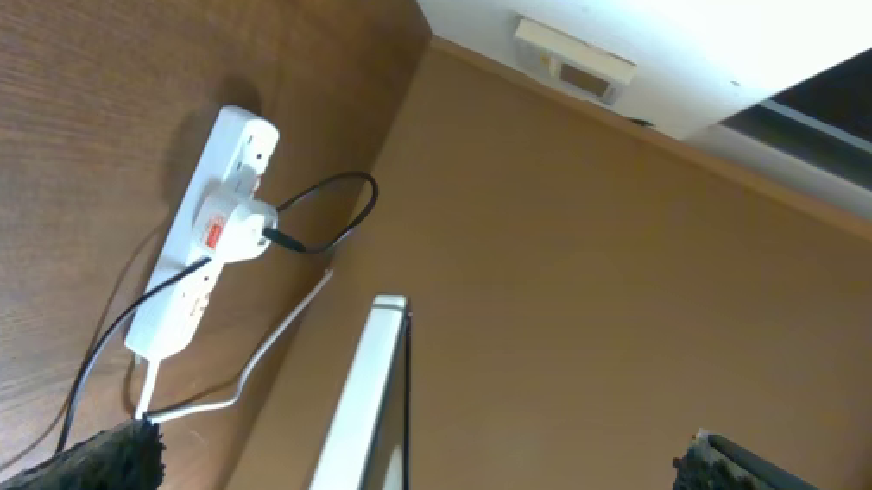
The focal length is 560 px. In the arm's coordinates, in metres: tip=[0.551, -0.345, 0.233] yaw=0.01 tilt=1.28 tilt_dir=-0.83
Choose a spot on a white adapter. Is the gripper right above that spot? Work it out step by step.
White adapter: at (220, 219)
Going straight down, the gripper lands: left of the image
Gap right in the image ≈ 0.077 m
Gap up in the image ≈ -0.265 m
Image right, in the arm's axes = (cos(yaw), sin(yaw)) = (cos(0.01), sin(0.01)) = (1.000, 0.010)
Image up, in the arm's axes = (-sin(yaw), cos(yaw)) = (-0.010, 1.000)
Move = gap right * image right + gap up * image up = 0.077 * (1.000, 0.010) + (-0.265) * (-0.010, 1.000) = (0.080, -0.264) m
Goal = tip + move = (0.551, -0.345) + (0.080, -0.264) = (0.631, -0.609) m
Length of the move = sqrt(0.080^2 + (-0.264)^2) = 0.276 m
Lined up (within 0.02 m)? 0.276 >= 0.02, so no
